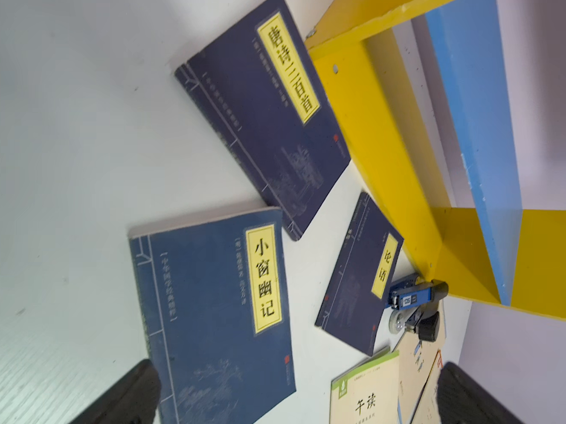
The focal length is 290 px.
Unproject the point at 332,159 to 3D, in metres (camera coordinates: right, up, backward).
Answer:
(0.062, 0.061, -0.351)

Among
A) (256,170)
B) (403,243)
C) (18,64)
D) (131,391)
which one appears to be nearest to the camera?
(131,391)

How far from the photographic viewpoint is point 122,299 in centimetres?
20.8

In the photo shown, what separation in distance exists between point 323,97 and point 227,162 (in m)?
0.14

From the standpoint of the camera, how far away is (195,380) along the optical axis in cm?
24.0

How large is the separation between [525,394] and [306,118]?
0.89 metres

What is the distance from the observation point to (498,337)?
0.80 metres

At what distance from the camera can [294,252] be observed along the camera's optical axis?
32.7 cm

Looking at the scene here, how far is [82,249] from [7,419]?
0.09 m

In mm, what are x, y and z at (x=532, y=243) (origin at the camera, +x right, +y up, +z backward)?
(476, -57, -522)

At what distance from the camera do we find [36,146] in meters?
0.17

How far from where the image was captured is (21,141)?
16.9 cm

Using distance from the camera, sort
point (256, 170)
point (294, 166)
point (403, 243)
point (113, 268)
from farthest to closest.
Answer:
point (403, 243) > point (294, 166) > point (256, 170) > point (113, 268)

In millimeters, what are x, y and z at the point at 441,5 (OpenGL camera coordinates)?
(123, 150, -214)

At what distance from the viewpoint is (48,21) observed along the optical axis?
0.577 feet

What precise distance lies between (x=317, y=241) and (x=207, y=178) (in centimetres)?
16.0

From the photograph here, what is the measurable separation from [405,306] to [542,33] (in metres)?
0.48

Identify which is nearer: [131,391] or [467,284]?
[131,391]

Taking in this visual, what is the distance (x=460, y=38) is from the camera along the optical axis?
0.841ft

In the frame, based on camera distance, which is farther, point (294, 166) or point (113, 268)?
point (294, 166)

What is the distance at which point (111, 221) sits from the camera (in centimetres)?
20.2

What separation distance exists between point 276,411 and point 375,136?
357 mm

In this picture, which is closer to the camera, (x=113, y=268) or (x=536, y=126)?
(x=113, y=268)
